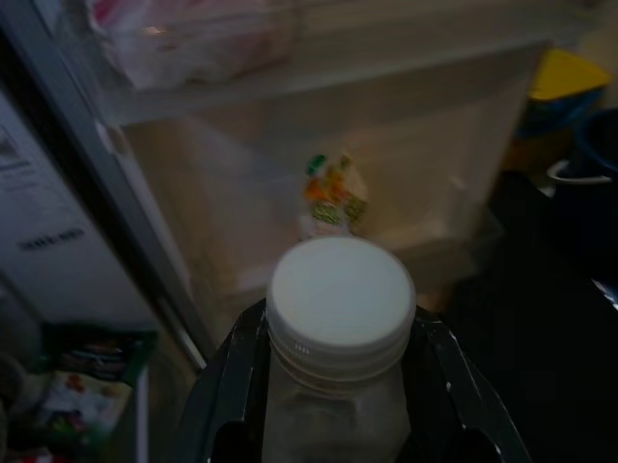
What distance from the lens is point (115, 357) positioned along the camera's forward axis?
59.4cm

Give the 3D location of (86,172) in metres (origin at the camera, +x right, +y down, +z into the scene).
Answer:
(-0.240, -0.062, 0.417)

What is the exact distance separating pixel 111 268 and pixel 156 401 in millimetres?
236

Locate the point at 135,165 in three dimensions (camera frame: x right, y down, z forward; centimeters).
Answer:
(-17.8, -6.6, 39.7)

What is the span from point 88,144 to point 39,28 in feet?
0.34

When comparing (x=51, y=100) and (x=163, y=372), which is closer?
(x=51, y=100)

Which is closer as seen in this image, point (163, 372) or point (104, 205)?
point (104, 205)

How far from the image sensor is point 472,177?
1.861 feet

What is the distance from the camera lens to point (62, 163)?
0.41 metres

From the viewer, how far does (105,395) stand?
1.823 feet

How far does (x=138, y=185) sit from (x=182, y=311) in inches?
9.91

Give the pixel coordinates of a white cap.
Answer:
(340, 294)

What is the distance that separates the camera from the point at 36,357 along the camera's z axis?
1.840 ft

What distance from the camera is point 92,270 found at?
1.628 ft

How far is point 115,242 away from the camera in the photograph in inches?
18.96

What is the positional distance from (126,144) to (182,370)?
1.598 feet

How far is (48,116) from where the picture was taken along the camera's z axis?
1.228 feet
